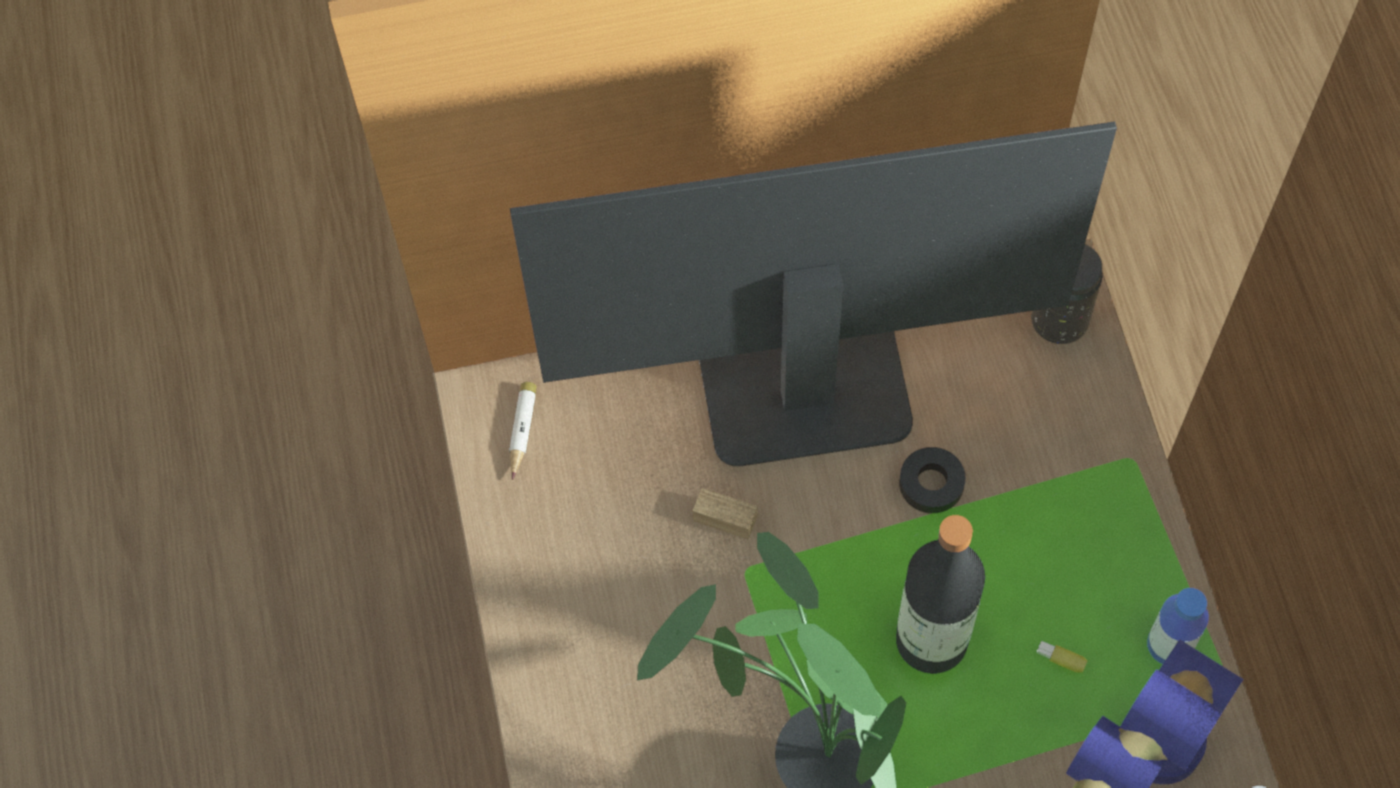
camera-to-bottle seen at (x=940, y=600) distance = 211 cm.
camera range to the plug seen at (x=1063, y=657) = 228 cm.
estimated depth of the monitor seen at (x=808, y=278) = 218 cm.
